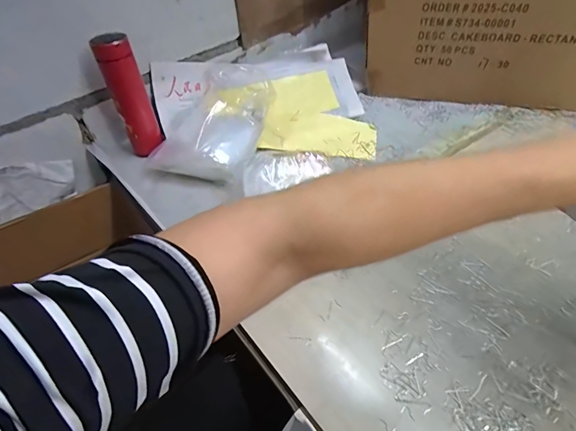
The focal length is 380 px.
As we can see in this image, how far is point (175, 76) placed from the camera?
0.884m

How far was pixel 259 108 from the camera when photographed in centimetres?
85.0

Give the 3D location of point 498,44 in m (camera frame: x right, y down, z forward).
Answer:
(0.440, -0.356, 0.785)

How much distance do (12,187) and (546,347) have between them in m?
0.886

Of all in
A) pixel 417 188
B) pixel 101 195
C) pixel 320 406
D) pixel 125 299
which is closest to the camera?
pixel 125 299

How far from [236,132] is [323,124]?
8.41 inches

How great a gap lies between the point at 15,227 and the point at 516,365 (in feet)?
2.662

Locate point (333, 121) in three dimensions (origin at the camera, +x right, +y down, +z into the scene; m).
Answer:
(0.103, -0.213, 0.847)

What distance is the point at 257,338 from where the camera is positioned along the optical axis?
1.380 feet

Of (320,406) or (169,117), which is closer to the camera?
(320,406)

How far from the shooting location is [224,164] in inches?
27.53

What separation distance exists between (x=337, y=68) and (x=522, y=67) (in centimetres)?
39.6

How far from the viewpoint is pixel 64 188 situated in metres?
0.776

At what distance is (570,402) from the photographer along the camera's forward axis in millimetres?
397

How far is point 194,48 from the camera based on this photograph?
938 millimetres

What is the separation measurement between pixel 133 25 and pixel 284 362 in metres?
0.678

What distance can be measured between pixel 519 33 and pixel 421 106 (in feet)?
0.761

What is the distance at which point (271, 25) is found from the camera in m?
0.999

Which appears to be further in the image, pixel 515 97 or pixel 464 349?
pixel 515 97

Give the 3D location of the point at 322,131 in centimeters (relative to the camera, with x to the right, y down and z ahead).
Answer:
(7.6, -18.4, 82.6)

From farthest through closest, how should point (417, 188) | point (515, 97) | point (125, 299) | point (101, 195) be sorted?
point (515, 97)
point (101, 195)
point (417, 188)
point (125, 299)

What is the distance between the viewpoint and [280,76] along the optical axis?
925 millimetres

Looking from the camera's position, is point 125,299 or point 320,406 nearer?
point 125,299
